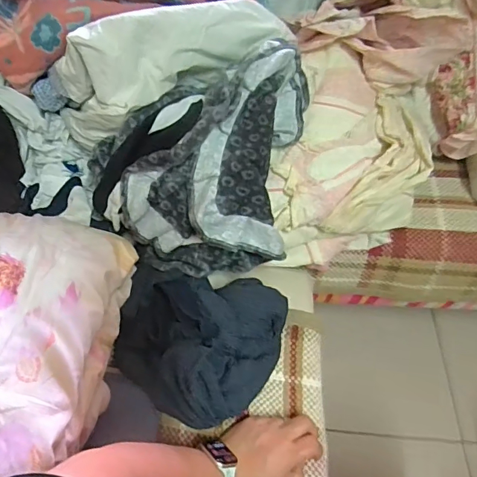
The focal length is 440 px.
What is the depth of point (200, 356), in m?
0.58
